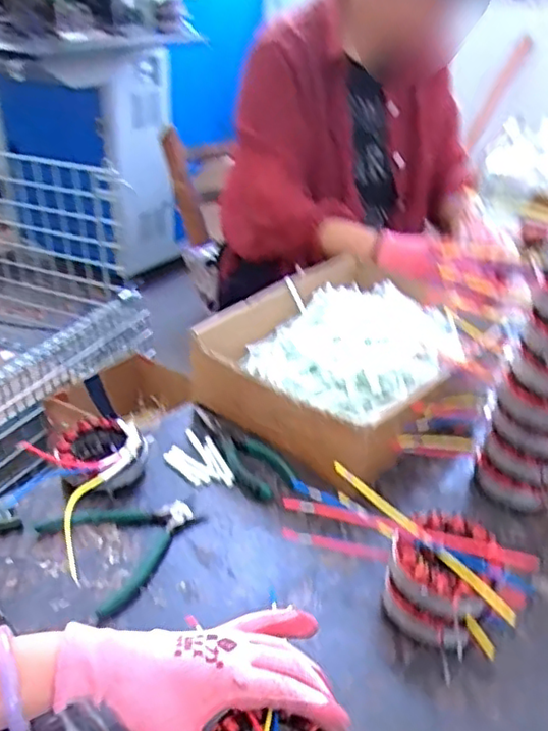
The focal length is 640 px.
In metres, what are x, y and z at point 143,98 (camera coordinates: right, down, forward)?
(-0.397, -0.784, 2.054)

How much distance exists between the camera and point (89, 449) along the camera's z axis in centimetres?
66.0

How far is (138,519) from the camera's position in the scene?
1.915 ft

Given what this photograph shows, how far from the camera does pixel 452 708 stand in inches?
17.46

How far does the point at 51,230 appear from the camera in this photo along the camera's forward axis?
4.831 ft

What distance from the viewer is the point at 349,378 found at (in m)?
0.730

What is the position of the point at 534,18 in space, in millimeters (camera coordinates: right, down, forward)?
(671, -879, 1845)

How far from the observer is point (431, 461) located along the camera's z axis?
0.694 m

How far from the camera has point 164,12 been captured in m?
1.879

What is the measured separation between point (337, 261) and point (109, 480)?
1.464 feet

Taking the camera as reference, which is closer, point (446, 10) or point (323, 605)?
point (323, 605)

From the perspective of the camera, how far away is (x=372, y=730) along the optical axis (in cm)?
42.6

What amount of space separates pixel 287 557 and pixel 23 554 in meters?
0.234

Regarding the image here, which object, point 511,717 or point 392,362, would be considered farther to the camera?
point 392,362

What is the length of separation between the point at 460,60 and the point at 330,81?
1038mm

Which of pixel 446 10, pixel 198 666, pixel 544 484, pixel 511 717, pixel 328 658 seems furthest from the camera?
pixel 446 10

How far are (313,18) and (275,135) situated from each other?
16.9cm

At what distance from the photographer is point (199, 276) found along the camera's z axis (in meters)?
1.360

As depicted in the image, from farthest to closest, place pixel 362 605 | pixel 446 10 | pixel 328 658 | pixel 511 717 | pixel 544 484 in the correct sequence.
1. pixel 446 10
2. pixel 544 484
3. pixel 362 605
4. pixel 328 658
5. pixel 511 717

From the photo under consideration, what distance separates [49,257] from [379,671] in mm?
1314

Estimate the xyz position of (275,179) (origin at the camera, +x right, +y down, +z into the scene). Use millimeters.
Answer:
(1, -304, 1143)

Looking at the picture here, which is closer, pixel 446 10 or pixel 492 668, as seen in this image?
pixel 492 668

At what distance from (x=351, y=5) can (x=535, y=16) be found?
0.993m
